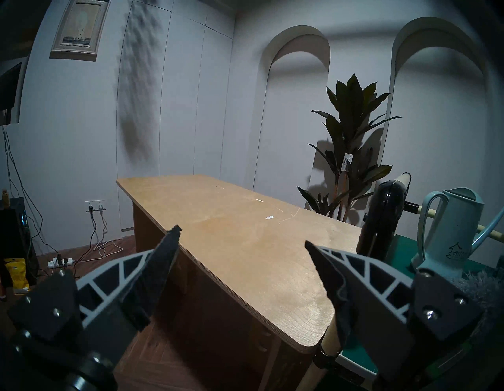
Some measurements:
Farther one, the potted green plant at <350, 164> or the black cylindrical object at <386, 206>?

That's the potted green plant.

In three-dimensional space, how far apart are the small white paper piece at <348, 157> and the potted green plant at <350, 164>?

About 4.9 cm.

